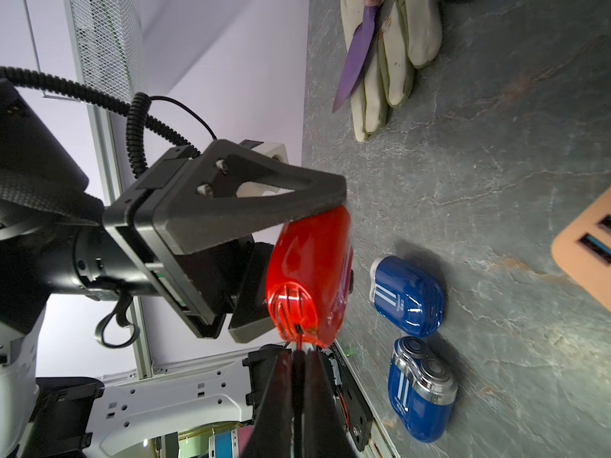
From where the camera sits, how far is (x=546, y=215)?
148mm

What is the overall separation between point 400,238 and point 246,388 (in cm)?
28.8

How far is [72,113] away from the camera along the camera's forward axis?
0.44 meters

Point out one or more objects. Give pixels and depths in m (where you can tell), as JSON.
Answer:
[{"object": "small port", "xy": [298, 328]}, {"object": "thin dark plug", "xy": [298, 357], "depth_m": 0.088}]

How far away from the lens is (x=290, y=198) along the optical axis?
4.14 inches

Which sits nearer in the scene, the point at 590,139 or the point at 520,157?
the point at 590,139

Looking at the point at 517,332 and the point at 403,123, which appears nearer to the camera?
the point at 517,332

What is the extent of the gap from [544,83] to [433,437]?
0.24 metres

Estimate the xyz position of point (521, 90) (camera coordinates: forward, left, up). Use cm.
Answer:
(15.5, -12.6, 7.6)

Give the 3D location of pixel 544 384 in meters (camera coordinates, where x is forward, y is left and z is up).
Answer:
(0.156, -0.137, -0.083)

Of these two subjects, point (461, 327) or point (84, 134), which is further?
point (84, 134)

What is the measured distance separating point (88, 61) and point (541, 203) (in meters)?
0.55

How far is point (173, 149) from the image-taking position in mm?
134

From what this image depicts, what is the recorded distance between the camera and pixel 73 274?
14.4 cm

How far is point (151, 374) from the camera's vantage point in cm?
64.4

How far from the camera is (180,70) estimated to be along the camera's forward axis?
1.552 feet

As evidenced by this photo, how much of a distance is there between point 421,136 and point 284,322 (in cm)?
20.2

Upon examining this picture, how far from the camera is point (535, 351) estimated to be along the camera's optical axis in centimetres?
15.9
